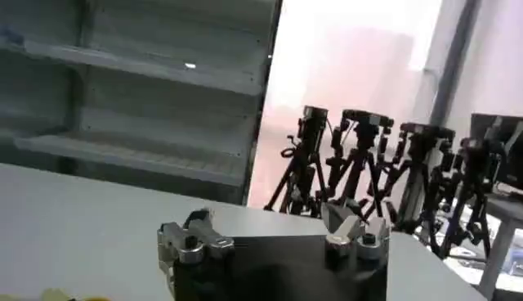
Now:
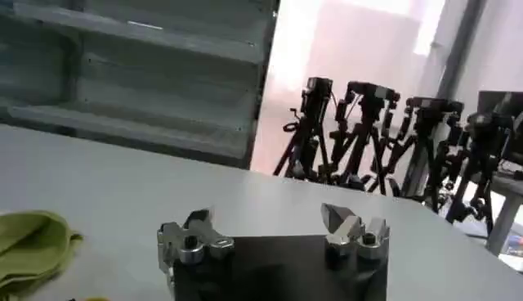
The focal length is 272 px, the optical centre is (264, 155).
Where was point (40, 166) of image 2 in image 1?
[47, 211]
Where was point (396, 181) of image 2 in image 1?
[393, 205]
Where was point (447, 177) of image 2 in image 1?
[443, 200]
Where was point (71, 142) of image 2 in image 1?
[76, 181]
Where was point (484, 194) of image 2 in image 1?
[479, 218]
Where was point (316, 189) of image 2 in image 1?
[311, 224]
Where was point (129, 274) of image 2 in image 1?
out of view
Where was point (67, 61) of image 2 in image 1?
[71, 91]
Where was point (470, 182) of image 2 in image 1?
[465, 206]
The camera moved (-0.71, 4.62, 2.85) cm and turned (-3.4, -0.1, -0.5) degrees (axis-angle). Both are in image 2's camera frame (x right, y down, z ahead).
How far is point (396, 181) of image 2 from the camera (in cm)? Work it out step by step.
Match in image 1: (393, 205)
Lens distortion: small
With the camera's turn undone = (393, 205) rotated by (3.4, 0.1, 0.5) degrees = (392, 190)
Shift in y = 190 − 181 = 9 px, too small to triangulate
Depth ≈ 145.0 cm
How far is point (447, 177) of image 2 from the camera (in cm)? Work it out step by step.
Match in image 1: (443, 200)
Lens distortion: small
With the camera's turn undone = (443, 200) rotated by (3.4, 0.1, 0.5) degrees = (442, 185)
Shift in y = 185 − 177 = 8 px, too small to triangulate
Depth ≈ 125.0 cm
